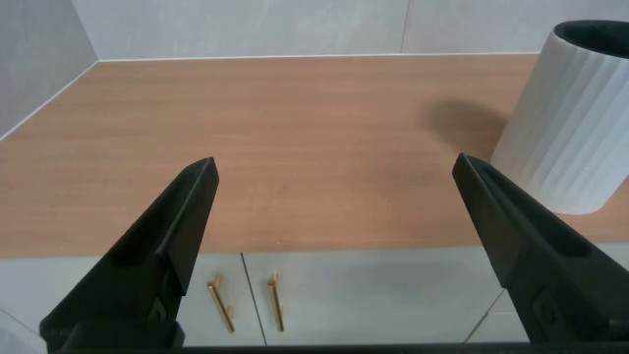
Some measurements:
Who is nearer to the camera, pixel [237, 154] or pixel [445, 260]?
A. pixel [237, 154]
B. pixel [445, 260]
B

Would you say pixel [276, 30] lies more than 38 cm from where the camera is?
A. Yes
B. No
A

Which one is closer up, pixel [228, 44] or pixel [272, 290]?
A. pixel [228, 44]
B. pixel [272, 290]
B

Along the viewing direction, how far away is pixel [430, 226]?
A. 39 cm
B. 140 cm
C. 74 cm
A

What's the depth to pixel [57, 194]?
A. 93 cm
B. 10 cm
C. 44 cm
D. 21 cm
C

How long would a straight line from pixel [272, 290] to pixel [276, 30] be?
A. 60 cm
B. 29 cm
A

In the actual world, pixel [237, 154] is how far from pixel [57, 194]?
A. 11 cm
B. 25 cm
B

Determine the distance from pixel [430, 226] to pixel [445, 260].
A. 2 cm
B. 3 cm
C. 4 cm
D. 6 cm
D

